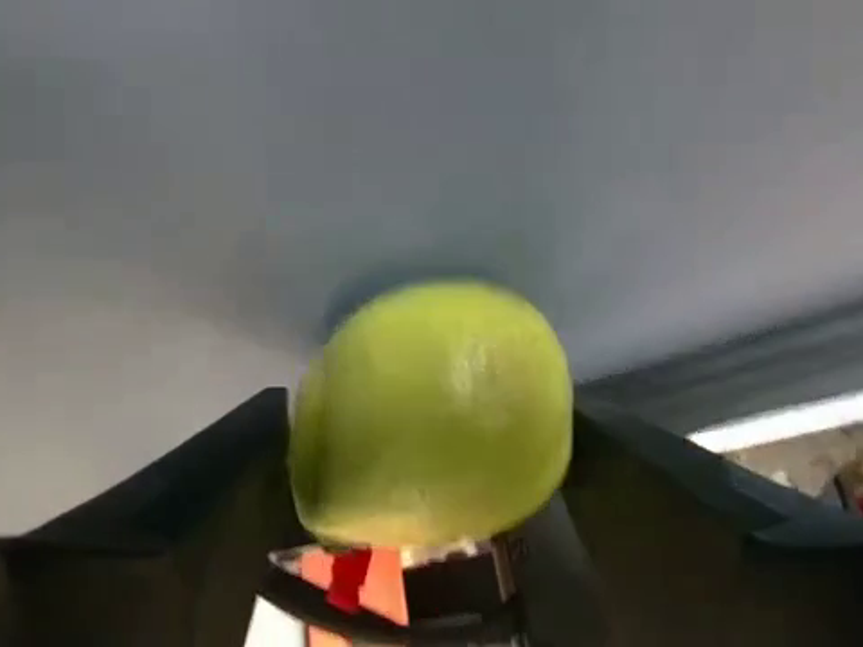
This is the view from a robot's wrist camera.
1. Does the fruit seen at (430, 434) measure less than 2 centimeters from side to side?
nope
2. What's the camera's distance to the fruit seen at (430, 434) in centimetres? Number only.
8.6
